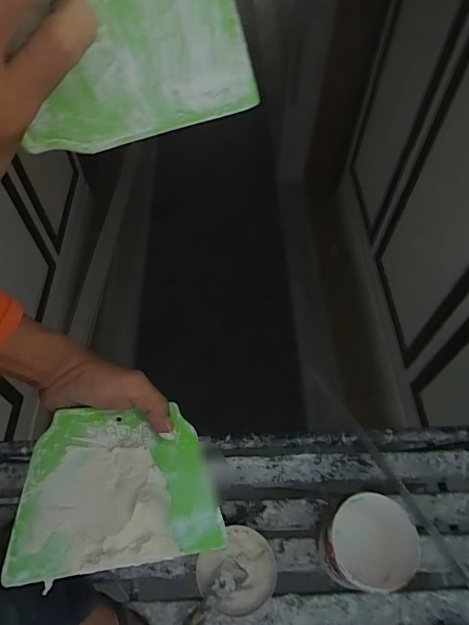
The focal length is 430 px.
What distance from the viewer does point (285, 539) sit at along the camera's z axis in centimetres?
100.3

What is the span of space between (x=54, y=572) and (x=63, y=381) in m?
0.145

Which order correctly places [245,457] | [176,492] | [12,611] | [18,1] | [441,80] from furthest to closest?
[441,80] → [245,457] → [12,611] → [176,492] → [18,1]

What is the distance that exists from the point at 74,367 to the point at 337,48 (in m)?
2.182

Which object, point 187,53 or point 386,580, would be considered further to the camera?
point 386,580

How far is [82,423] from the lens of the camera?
1.257 feet

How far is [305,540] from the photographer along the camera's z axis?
1.006 metres

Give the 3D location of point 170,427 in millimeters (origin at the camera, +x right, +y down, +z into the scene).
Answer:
(-59, 104, 391)

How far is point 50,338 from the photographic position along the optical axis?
0.362 m

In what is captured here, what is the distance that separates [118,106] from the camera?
0.747 feet

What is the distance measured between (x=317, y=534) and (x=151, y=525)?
0.803 metres

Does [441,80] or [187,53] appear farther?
[441,80]

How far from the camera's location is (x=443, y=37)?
215.3cm

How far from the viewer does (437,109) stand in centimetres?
238.4

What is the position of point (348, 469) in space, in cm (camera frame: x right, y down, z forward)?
(29.1, 40.2, 109.6)

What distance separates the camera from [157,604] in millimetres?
946

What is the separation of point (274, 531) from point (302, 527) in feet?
0.223

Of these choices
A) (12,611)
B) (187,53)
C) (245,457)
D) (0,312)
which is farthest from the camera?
(245,457)

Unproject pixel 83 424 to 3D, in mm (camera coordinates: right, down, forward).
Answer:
(-135, 100, 383)

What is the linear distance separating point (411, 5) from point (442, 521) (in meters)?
2.275

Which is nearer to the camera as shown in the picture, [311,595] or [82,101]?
[82,101]

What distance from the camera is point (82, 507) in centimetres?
34.8

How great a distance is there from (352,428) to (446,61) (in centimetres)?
202.3
